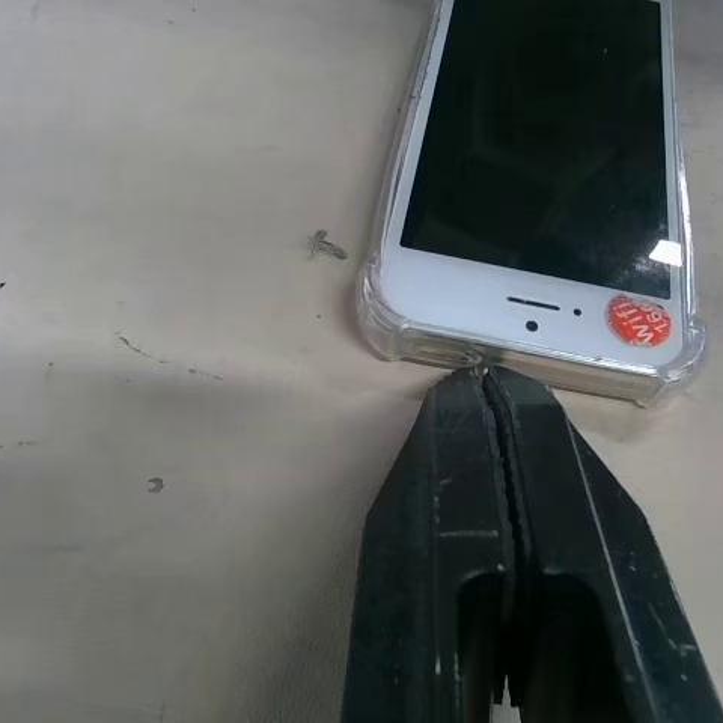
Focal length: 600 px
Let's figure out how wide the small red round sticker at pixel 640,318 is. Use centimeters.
About 1.2 centimeters
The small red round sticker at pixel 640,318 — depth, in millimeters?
About 106 millimeters
